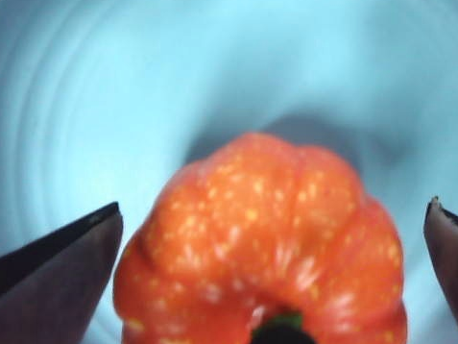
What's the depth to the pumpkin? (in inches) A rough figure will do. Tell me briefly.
4 in.
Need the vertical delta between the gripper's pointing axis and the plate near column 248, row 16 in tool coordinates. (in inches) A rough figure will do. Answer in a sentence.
Jog 2 in up.
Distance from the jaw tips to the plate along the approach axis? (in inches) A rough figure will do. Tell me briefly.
2 in or so.
